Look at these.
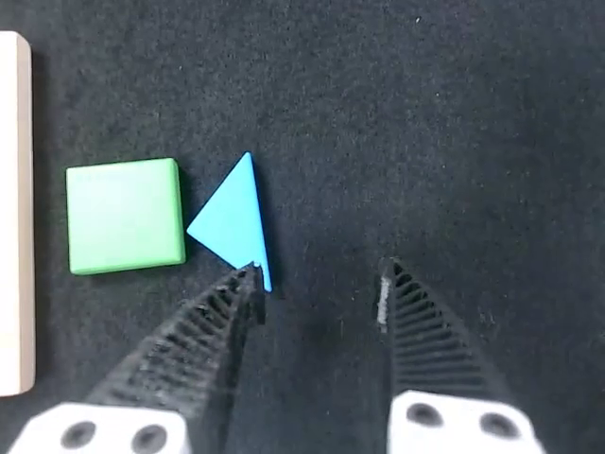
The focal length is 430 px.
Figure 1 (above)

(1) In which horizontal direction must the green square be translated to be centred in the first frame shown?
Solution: right
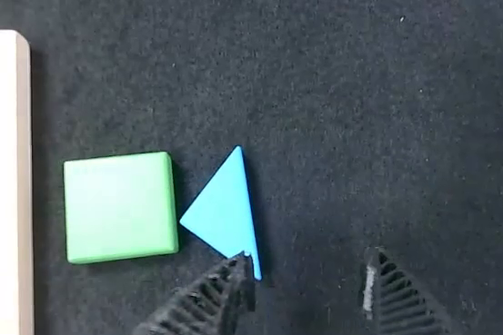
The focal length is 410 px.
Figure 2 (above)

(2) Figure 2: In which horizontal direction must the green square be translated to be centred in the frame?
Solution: right
